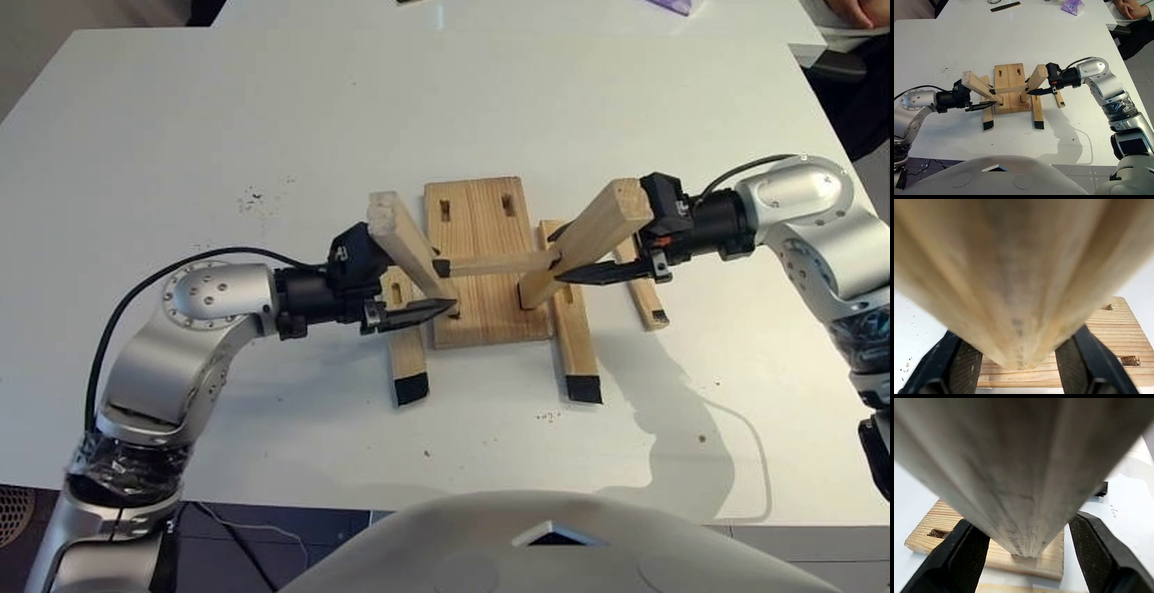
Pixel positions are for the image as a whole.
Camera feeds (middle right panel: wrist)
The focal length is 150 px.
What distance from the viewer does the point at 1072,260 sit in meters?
0.046

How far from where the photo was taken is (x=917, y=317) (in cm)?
21.3

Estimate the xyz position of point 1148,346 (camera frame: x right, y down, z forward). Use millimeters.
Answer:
(133, 54, 160)

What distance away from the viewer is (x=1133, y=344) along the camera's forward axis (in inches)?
6.29

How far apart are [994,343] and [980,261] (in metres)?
0.039

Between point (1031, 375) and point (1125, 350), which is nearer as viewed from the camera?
point (1031, 375)

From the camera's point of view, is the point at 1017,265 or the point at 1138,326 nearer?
the point at 1017,265

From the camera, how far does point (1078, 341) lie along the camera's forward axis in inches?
2.50

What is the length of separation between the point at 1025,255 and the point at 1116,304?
195mm

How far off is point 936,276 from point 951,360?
0.033 metres

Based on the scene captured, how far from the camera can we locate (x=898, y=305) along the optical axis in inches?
8.78

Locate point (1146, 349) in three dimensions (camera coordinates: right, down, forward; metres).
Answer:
(0.129, 0.056, 0.157)

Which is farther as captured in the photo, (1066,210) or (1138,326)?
(1138,326)

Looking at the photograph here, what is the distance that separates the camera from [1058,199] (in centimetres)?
3.7

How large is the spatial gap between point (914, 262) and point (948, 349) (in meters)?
0.036

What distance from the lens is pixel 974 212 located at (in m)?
0.038

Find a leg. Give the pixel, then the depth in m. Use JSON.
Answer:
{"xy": [1016, 273], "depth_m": 0.047}

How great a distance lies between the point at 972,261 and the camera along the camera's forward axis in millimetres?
45
